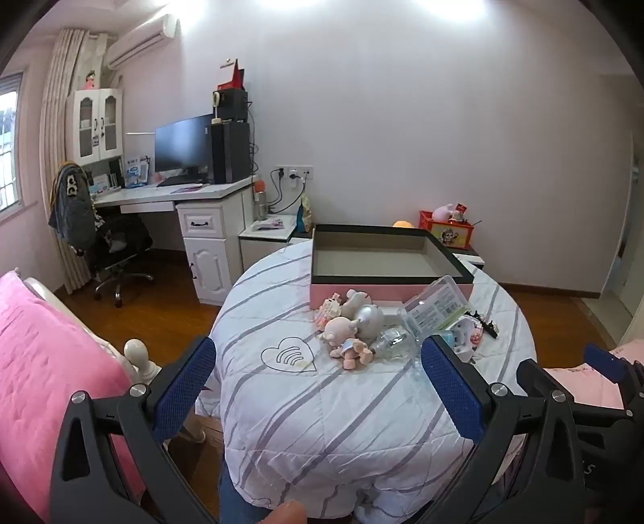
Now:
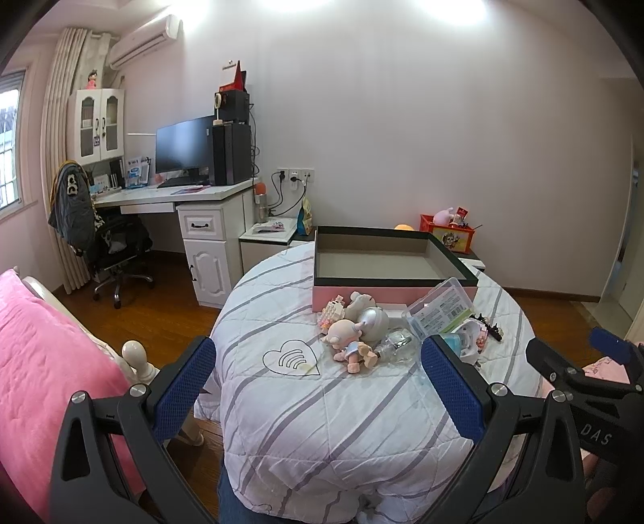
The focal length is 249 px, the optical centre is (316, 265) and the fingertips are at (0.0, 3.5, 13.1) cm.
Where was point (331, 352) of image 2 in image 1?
[327, 349]
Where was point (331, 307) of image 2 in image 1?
[328, 304]
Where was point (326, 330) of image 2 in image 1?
[323, 327]
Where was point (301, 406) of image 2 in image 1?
[297, 401]
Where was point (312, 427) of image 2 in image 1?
[309, 422]
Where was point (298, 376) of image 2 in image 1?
[295, 373]
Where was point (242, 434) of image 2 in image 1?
[241, 429]
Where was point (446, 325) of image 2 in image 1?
[441, 322]
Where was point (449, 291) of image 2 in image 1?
[444, 289]
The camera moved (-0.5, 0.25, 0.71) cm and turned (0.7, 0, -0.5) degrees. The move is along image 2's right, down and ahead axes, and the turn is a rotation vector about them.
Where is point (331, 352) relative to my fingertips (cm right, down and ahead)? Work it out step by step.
Same point in image 1: (327, 349)
Lens distortion: small
With the camera's turn undone = (327, 349) rotated by (-0.7, 0, 0.5) degrees = (326, 352)
Shift in x = 326 − 331 = -5 px, too small to triangulate
Estimated depth ≈ 29.9 cm
Right of the camera ≈ 1.9 cm
Down from the camera ≈ 11.0 cm
Offset = (right, down, depth) − fingertips = (1.9, 11.0, 29.9) − (0.0, 3.5, 13.1) = (1.9, 7.5, 16.8) cm
Between the fingers? no
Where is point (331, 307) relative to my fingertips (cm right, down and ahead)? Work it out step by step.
Same point in image 1: (328, 304)
Lens distortion: small
With the camera's turn undone = (328, 304) rotated by (-0.7, 0, 0.5) degrees = (328, 307)
Shift in x = 328 − 331 = -3 px, too small to triangulate
Estimated depth ≈ 33.0 cm
Right of the camera = (x − centre x) × depth / focal length = (331 − 316) × 33.0 / 249 = 2.0 cm
Down from the camera = (y − centre y) × depth / focal length = (307 − 265) × 33.0 / 249 = 5.6 cm
Offset = (right, down, depth) − fingertips = (2.0, 5.6, 33.0) − (0.0, 3.5, 13.1) = (2.0, 2.1, 19.9) cm
Between the fingers? no
